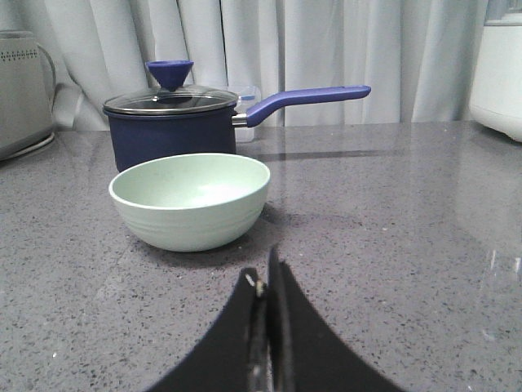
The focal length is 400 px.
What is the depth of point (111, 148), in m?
0.648
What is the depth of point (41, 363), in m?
0.226
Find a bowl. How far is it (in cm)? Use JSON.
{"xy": [173, 196], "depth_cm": 39.4}
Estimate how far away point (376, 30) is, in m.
0.680
